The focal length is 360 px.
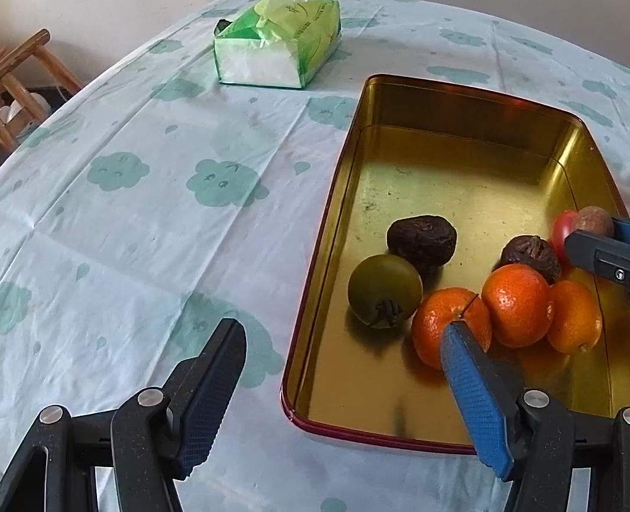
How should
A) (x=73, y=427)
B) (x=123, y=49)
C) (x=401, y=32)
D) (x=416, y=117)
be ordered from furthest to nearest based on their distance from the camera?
(x=123, y=49), (x=401, y=32), (x=416, y=117), (x=73, y=427)

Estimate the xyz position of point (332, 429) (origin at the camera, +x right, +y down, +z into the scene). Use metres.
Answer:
(0.005, 0.059, 0.115)

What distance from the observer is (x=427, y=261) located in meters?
0.182

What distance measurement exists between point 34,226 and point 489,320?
33.0 centimetres

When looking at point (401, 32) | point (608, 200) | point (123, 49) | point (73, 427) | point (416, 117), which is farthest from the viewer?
point (123, 49)

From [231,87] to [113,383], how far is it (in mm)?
284

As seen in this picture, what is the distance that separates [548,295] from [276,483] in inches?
6.08

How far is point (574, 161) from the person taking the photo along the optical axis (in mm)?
223

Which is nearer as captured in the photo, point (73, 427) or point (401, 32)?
point (73, 427)

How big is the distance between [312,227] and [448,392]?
12.5 centimetres

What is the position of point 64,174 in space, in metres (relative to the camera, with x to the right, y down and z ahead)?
(-0.232, -0.069, 0.271)

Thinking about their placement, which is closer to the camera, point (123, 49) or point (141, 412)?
point (141, 412)

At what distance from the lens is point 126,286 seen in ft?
0.672

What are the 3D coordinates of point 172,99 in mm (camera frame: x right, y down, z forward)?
(-146, -154, 322)

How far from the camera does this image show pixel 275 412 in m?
0.163

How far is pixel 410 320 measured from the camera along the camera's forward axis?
0.183 meters

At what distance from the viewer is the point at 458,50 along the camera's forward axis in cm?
36.8

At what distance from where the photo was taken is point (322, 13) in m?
0.321

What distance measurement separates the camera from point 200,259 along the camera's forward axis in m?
0.214

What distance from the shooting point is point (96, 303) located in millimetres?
199

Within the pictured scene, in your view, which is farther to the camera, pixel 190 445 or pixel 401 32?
pixel 401 32

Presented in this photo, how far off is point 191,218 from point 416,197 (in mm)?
150

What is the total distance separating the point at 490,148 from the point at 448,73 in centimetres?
13.2
